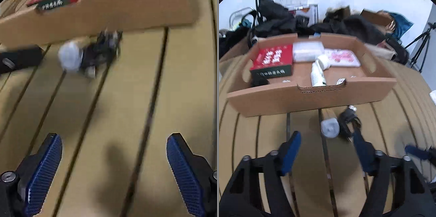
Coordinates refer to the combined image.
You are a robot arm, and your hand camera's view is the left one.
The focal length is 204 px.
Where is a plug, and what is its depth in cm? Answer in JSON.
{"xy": [103, 51], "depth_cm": 22.1}
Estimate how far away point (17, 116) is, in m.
0.230
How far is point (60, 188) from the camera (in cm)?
15.7
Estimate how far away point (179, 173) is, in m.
0.091
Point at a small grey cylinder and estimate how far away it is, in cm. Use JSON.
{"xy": [70, 56], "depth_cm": 22.8}
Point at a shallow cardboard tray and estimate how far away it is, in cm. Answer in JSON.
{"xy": [118, 8], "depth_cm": 21.5}
